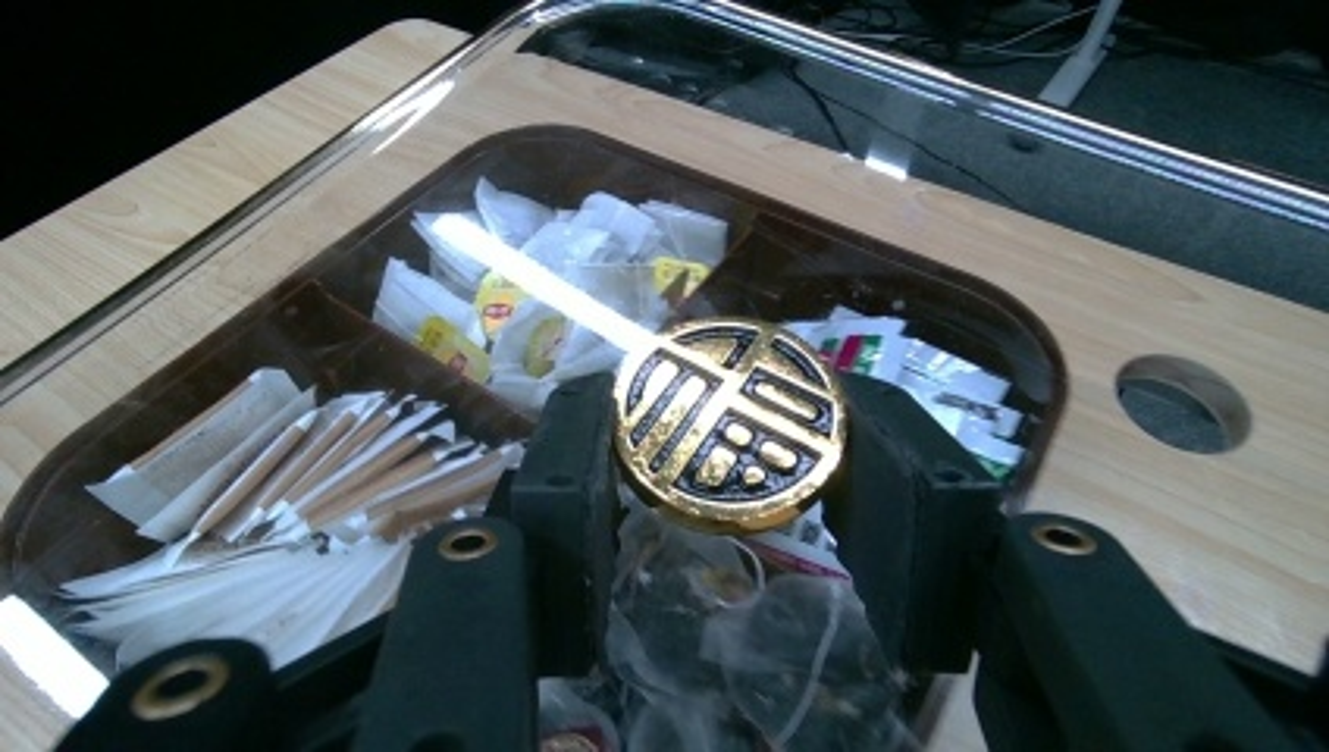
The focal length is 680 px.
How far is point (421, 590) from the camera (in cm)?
6.1
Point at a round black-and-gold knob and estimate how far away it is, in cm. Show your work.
Position in the image: (725, 393)
Edge pixels: (619, 426), (844, 426)
Apparent size = 844 - 619 = 225 px
True size: about 2.9 cm
Depth = focal length * true size / apparent size = 680 * 2.9 / 225 = 8.8 cm
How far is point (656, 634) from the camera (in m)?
0.177
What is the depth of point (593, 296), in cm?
25.7
